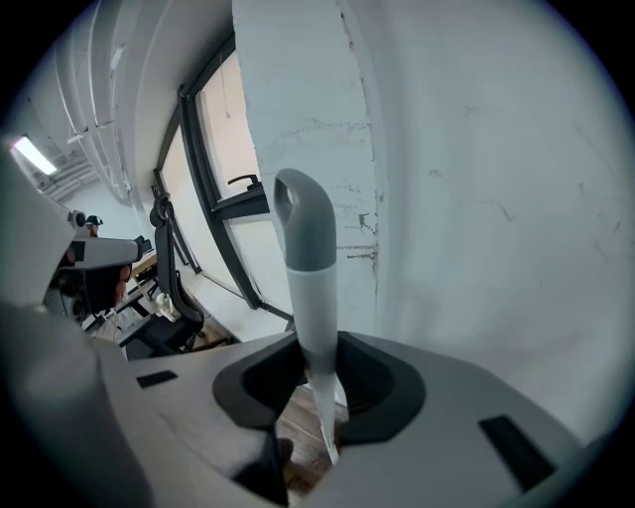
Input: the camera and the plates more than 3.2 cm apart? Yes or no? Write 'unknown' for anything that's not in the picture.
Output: unknown
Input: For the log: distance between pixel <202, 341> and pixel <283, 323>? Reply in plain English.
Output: Just about 78.8 cm.
